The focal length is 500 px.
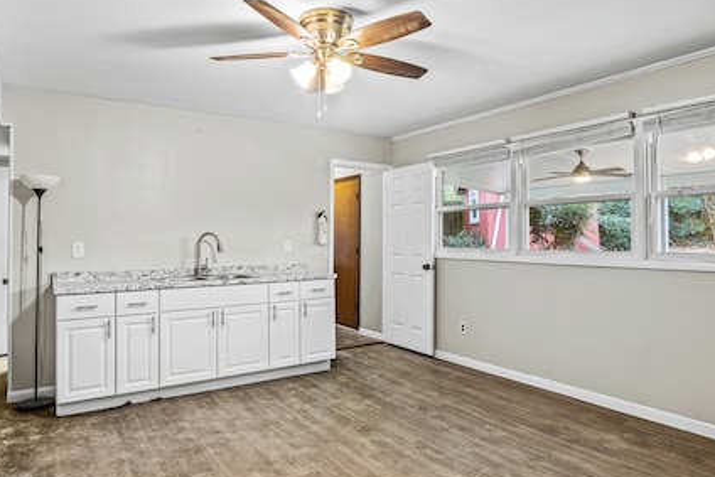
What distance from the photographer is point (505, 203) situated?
448cm

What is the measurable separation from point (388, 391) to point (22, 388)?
278 centimetres

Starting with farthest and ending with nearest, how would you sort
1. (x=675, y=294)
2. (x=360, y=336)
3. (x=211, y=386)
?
(x=360, y=336) > (x=211, y=386) > (x=675, y=294)

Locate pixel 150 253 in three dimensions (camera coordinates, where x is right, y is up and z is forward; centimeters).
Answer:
(-177, -14, 419)

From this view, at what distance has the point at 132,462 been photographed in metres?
2.61

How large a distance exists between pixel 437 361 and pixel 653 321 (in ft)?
6.59

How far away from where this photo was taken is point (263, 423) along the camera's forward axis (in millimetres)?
3195

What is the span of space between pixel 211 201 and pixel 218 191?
115 mm

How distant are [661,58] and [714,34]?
355 mm

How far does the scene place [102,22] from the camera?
107 inches

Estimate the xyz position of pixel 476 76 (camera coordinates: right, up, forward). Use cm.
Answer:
(84, 114, 365)

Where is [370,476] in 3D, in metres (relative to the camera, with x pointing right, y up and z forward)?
(0.06, -1.23, 2.49)

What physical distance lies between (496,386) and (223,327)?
2.27 meters

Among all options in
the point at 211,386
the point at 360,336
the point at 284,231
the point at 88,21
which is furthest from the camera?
the point at 360,336

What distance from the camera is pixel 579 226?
396 cm

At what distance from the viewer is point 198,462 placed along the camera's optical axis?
2.62 meters

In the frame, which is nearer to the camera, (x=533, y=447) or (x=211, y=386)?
(x=533, y=447)

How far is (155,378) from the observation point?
358 centimetres

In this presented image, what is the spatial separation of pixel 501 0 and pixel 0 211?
16.6ft

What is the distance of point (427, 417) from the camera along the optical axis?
132 inches

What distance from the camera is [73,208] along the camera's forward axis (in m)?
3.86

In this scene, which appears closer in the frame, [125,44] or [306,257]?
[125,44]

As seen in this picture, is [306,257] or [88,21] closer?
[88,21]
